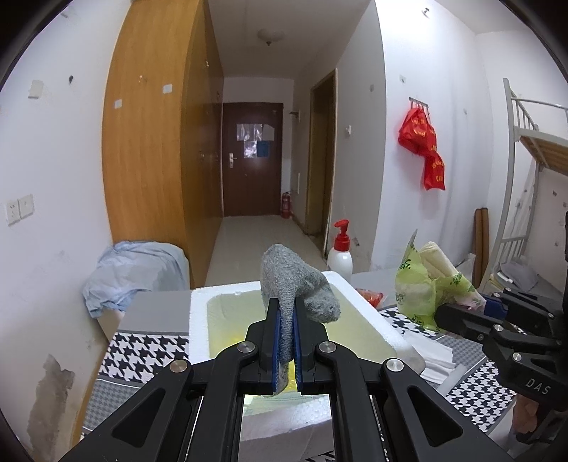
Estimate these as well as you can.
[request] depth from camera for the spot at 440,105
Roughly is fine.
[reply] 112 cm
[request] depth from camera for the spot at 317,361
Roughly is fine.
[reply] 8 cm
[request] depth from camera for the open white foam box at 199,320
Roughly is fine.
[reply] 18 cm
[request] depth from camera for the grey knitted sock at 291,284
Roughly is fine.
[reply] 13 cm
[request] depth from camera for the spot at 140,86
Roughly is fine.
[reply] 84 cm
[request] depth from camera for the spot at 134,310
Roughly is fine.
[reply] 40 cm
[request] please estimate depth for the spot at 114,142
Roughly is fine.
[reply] 94 cm
